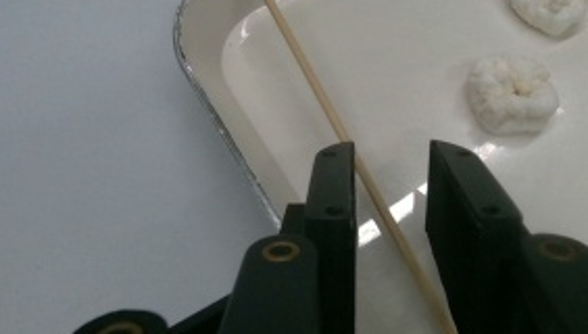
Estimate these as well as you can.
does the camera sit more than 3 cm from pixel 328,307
yes
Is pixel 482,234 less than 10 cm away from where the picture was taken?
yes
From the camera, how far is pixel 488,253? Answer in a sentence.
The depth at pixel 488,253 is 6.8 cm.
